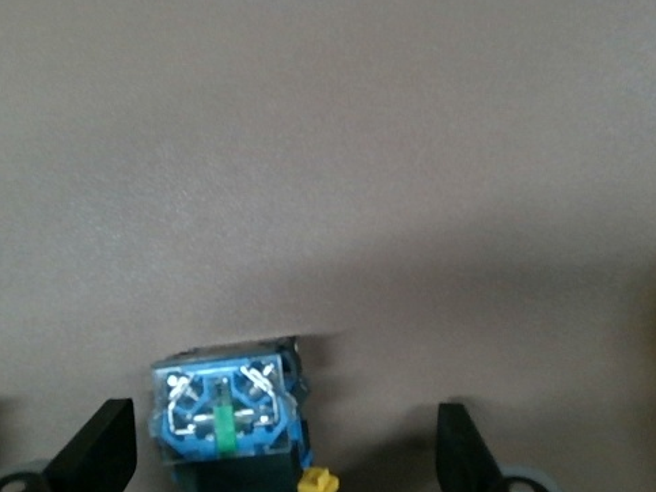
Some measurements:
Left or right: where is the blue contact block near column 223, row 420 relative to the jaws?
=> Left
